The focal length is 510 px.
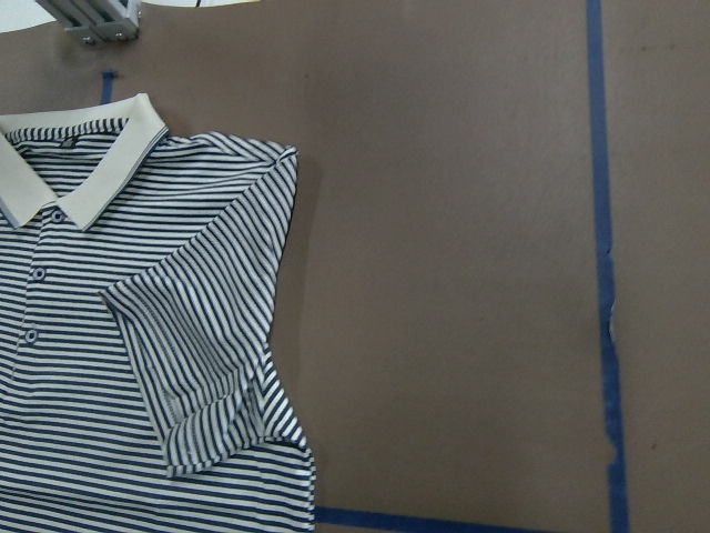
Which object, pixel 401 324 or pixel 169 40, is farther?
pixel 169 40

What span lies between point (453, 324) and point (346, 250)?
0.092m

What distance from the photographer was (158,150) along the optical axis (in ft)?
1.354

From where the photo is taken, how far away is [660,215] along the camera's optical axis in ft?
1.072

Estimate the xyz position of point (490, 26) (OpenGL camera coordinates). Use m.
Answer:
(0.101, 0.179, -0.385)

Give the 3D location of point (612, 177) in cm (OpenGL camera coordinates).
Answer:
(17.0, 5.8, -33.9)

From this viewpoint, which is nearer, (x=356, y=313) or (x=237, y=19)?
(x=356, y=313)

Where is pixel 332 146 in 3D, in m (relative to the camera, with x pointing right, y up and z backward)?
(-0.019, 0.091, -0.393)

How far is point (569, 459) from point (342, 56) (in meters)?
0.331

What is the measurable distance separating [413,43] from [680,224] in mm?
229

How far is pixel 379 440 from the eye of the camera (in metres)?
0.333

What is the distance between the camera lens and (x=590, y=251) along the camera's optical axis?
331mm

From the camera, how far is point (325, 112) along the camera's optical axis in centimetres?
40.1

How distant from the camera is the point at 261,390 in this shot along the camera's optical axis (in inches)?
13.89

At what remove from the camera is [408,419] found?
33.2cm

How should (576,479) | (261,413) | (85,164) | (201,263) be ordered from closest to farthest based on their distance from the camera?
(576,479)
(261,413)
(201,263)
(85,164)

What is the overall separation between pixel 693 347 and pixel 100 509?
0.402m

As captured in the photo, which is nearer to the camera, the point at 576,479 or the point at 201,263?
the point at 576,479

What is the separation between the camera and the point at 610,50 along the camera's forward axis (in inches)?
14.17

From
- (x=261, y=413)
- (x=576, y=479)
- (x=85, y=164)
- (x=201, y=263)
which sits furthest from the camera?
(x=85, y=164)

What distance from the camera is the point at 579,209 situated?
339mm

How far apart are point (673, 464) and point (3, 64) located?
25.29 inches

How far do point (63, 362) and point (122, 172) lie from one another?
15.4 cm
